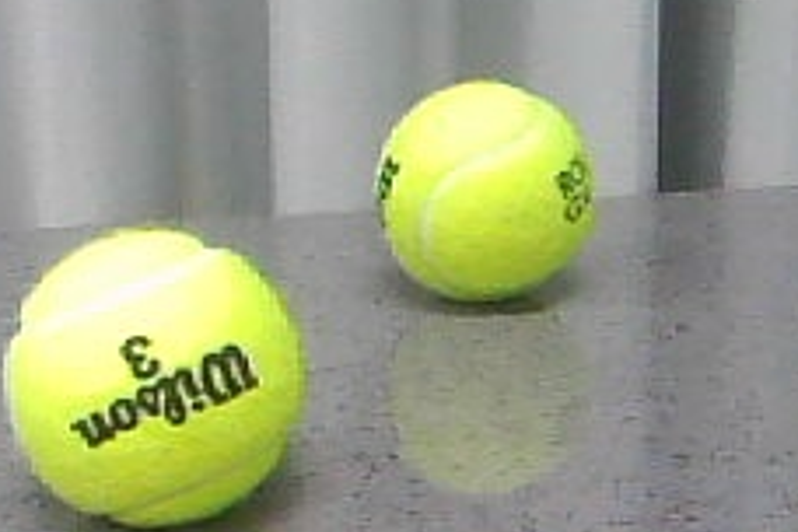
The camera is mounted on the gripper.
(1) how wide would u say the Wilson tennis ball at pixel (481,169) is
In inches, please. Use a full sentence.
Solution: The real width of the Wilson tennis ball at pixel (481,169) is roughly 2.5 inches.
